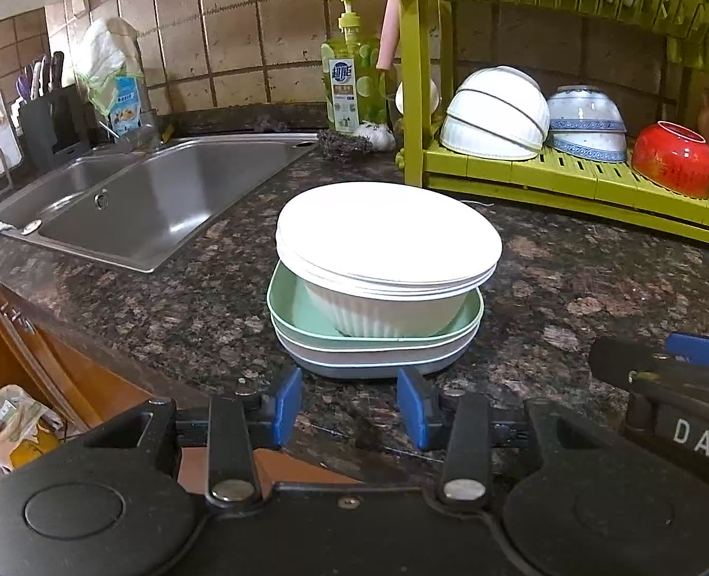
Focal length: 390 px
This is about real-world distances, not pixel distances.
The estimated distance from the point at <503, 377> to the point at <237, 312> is 201 mm.
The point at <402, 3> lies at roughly 304 mm from the camera.
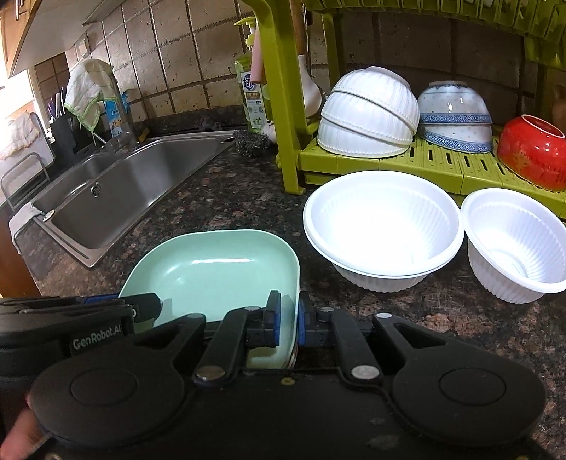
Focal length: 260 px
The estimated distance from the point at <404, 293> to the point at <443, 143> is 212 mm.
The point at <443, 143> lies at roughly 286 mm from the camera.
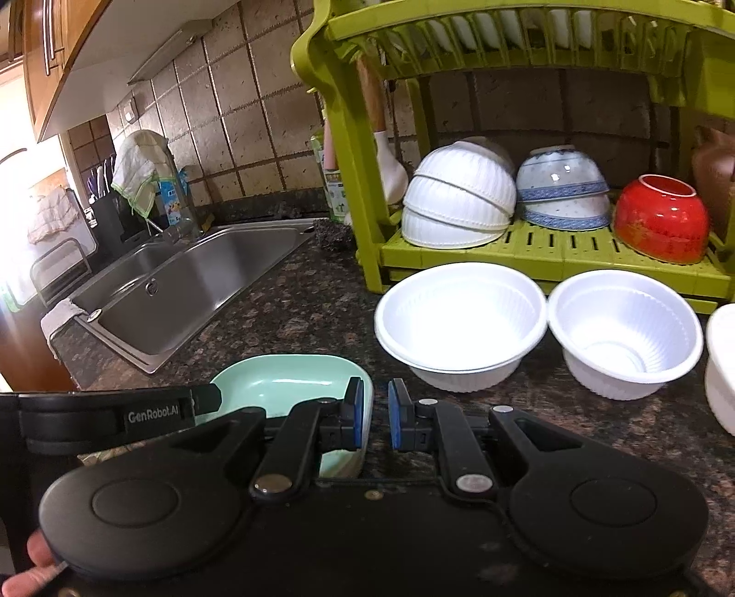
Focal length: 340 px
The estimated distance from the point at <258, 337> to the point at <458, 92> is 482 mm.
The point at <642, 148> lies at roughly 381 mm from the camera.
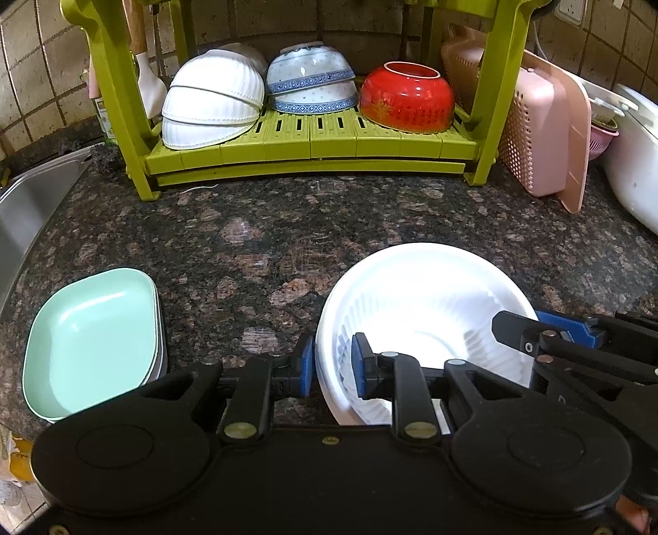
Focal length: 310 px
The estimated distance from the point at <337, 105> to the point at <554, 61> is 549 mm.
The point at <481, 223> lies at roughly 302 mm from the camera.
